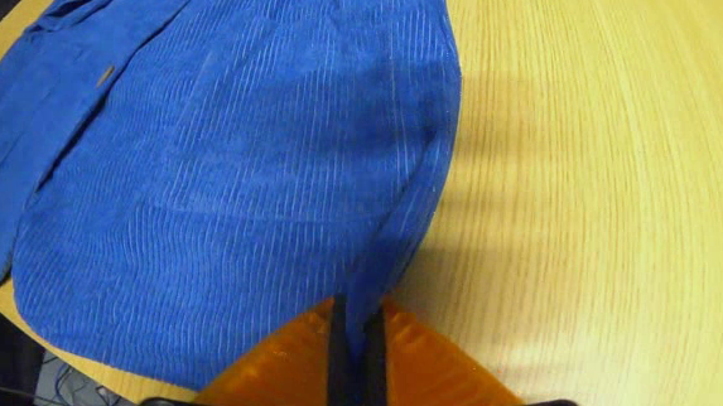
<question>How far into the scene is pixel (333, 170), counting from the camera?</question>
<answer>18.4 cm</answer>
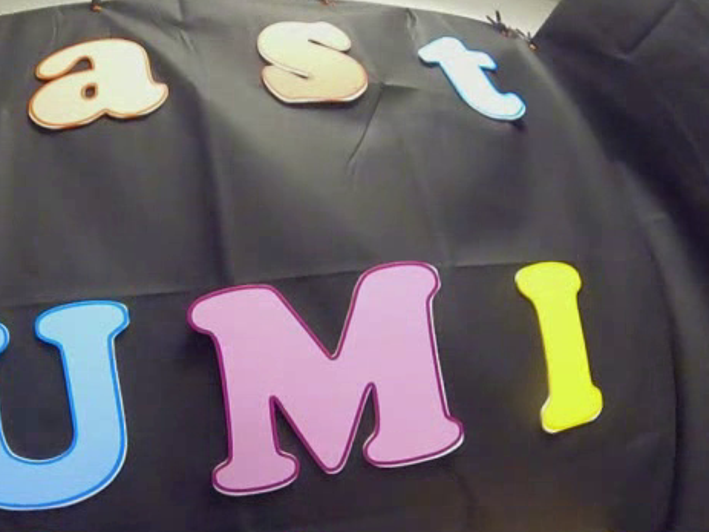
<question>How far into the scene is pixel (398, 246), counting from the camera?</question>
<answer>75.2 cm</answer>
